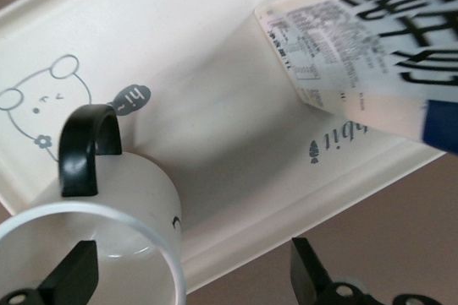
Prompt: What distance lies between the tray seen at (147,29) and the tips of the gripper in m?
Response: 0.130 m

Prompt: Next target the cup seen at (130,216): what gripper-frame move gets the fingertips there in m?
Response: Left 0.027 m, then up 0.024 m, then back 0.022 m

